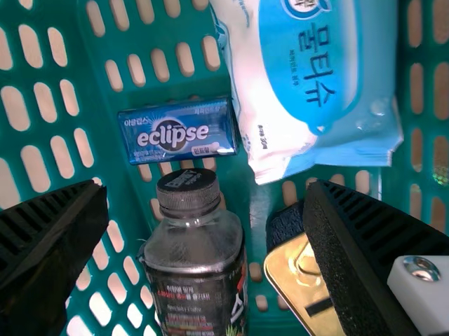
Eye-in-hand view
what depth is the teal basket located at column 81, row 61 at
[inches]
7.1 in
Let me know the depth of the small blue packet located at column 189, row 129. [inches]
6.9 in
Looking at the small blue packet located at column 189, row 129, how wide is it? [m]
0.037 m
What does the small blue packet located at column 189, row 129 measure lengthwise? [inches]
2.9 in
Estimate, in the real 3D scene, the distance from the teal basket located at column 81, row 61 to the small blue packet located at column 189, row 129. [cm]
8.7 cm
